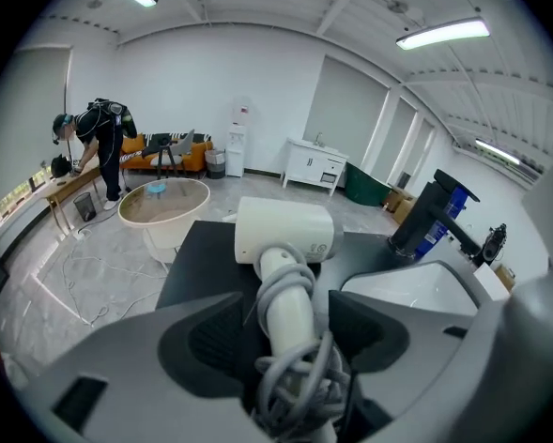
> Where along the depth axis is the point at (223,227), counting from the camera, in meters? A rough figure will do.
0.19 m.
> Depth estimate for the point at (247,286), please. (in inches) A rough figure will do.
5 in.
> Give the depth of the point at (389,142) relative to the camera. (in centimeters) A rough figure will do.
220 cm.
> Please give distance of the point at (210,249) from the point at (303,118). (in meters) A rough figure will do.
2.55 m.
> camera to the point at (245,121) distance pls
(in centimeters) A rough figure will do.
179 cm.
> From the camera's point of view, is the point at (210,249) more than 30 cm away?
No.
